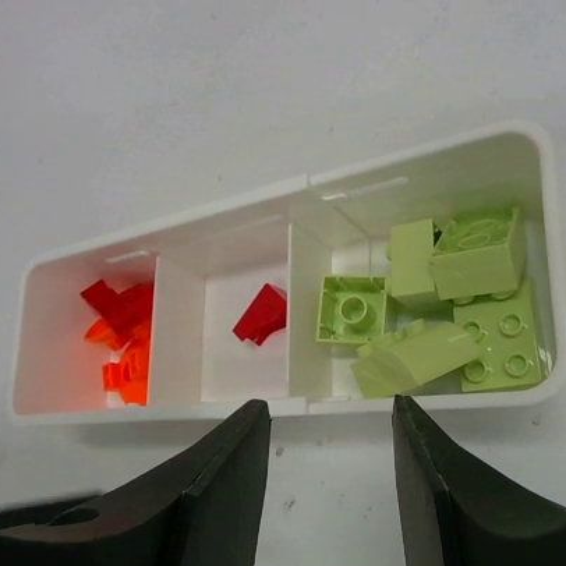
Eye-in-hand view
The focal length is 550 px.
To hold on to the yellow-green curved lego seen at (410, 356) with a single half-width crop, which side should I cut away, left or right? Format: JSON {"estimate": "left"}
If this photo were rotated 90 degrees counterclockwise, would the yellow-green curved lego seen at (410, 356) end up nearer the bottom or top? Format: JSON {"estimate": "top"}
